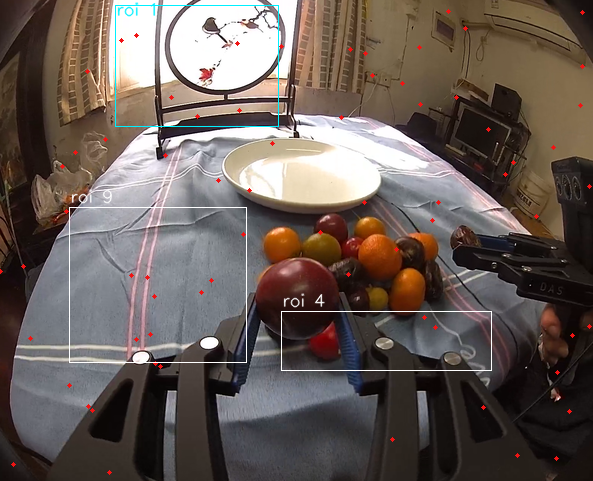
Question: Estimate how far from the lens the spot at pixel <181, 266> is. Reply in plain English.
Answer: The spot at pixel <181, 266> sits about 22.3 centimeters away.

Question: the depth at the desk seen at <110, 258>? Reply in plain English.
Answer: Depth: 21.3 centimeters.

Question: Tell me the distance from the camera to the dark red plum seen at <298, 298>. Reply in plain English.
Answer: Depth: 10.2 centimeters.

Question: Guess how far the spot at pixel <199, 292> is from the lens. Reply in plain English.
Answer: 20.2 centimeters or so.

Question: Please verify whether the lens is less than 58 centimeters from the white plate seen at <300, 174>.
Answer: Yes

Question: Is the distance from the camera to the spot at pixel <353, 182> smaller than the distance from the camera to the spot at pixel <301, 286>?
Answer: No

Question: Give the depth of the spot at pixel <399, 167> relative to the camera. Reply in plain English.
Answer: 49.8 centimeters.

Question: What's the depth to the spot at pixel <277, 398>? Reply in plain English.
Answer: Maybe 13.0 centimeters.

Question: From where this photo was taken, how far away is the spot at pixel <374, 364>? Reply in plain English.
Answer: Close to 6.9 centimeters.

